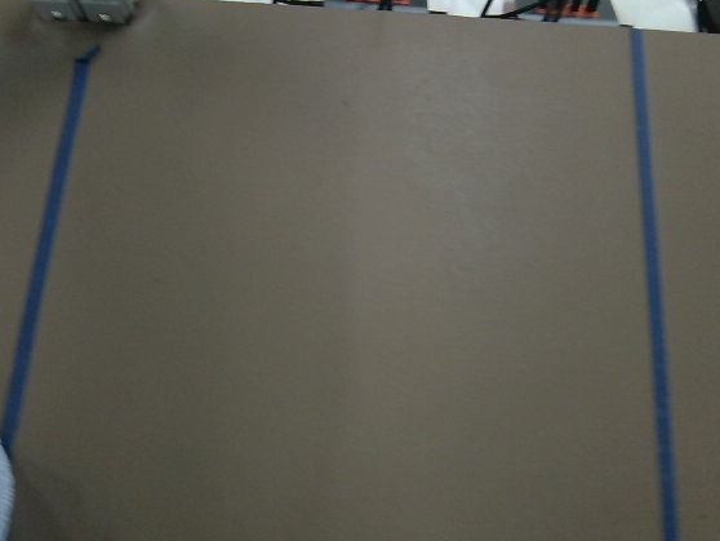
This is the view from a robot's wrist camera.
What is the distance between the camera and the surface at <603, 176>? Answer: 41.8 cm
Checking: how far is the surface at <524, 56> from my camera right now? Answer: 43.8 cm
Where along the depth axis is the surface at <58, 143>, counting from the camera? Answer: 39.6 cm
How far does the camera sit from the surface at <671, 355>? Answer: 38.8 cm
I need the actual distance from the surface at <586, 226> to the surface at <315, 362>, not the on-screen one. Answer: 20.4 cm
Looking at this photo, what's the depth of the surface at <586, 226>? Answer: 40.7 cm
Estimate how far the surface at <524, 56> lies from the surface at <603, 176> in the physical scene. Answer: 10.6 cm
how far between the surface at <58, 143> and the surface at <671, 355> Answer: 42.7 cm
